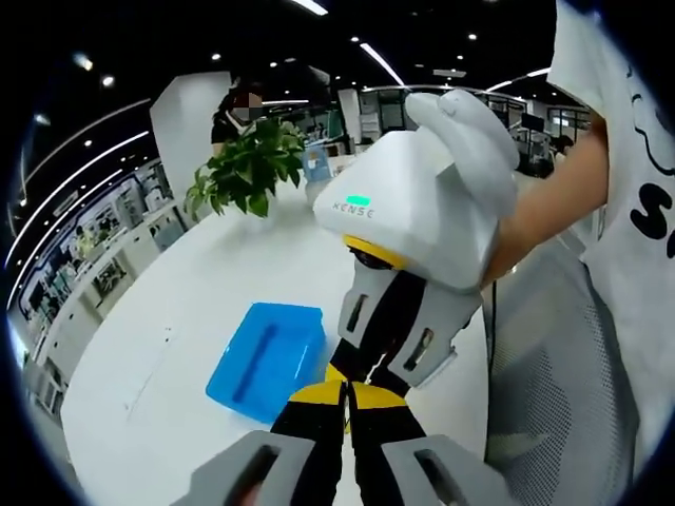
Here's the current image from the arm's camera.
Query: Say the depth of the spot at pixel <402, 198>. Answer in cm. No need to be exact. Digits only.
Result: 6
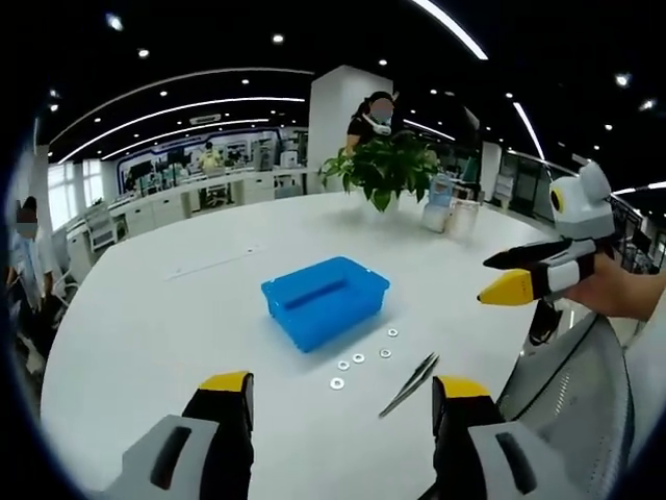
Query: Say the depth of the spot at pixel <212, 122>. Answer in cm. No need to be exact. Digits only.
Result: 339
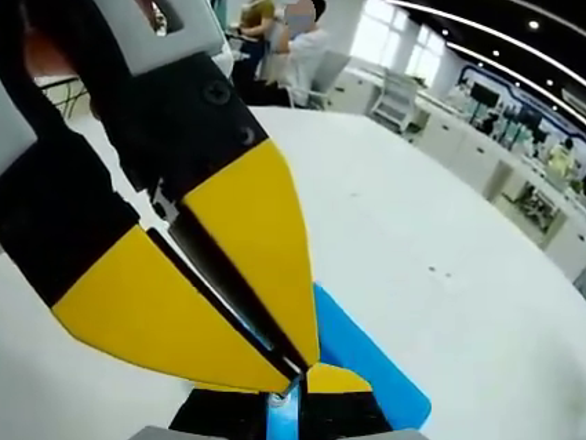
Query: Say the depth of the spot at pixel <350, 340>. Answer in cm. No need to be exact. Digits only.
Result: 25
